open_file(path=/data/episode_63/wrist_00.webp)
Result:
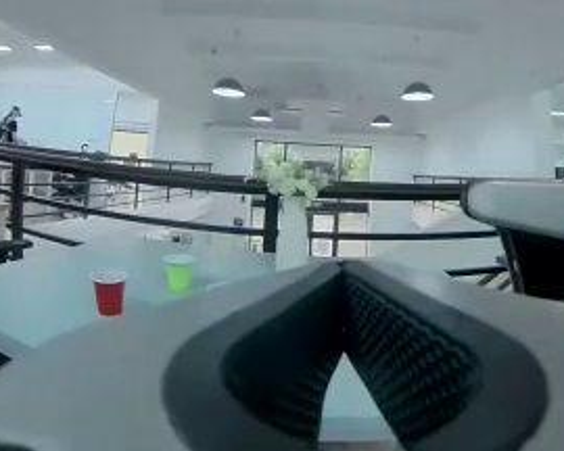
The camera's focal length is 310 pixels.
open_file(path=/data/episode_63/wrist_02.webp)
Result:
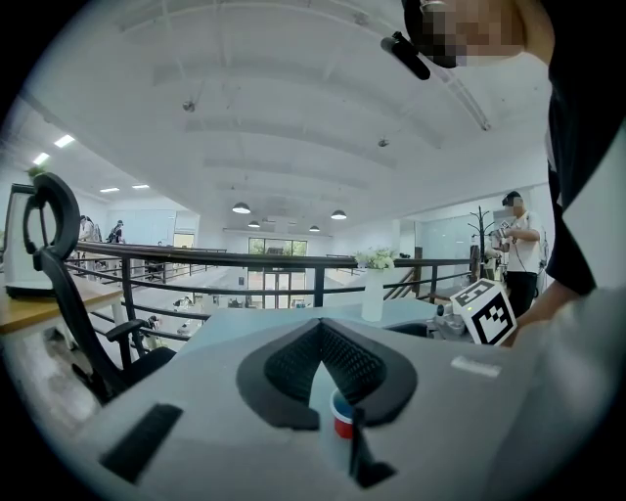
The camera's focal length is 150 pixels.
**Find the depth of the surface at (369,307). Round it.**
0.6 m

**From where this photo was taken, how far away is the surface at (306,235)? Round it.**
6.4 m

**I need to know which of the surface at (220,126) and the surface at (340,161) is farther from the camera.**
the surface at (340,161)

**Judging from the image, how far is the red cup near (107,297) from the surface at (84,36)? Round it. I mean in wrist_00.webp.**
4.2 m

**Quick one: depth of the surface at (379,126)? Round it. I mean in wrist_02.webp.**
2.4 m

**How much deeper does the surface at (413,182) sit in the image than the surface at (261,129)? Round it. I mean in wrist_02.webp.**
0.9 m

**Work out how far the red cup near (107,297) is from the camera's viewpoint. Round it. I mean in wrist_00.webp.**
0.6 m

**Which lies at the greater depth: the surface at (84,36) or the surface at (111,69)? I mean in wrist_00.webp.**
the surface at (111,69)

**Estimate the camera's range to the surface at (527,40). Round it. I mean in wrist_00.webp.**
3.1 m

